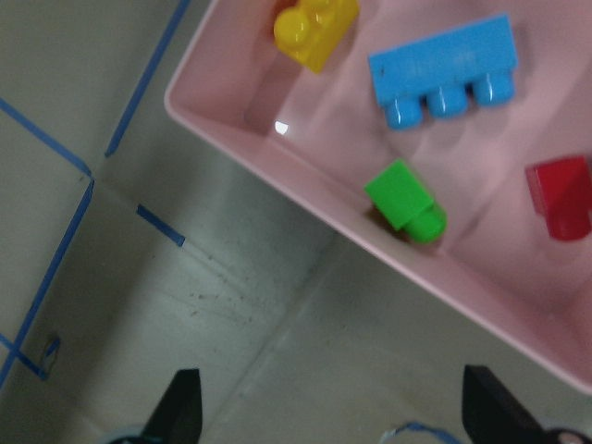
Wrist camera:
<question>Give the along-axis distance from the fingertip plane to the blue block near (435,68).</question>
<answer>15.5 cm</answer>
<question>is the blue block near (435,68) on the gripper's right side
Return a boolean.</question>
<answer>true</answer>
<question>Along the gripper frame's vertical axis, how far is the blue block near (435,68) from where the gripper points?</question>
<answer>14.7 cm up</answer>
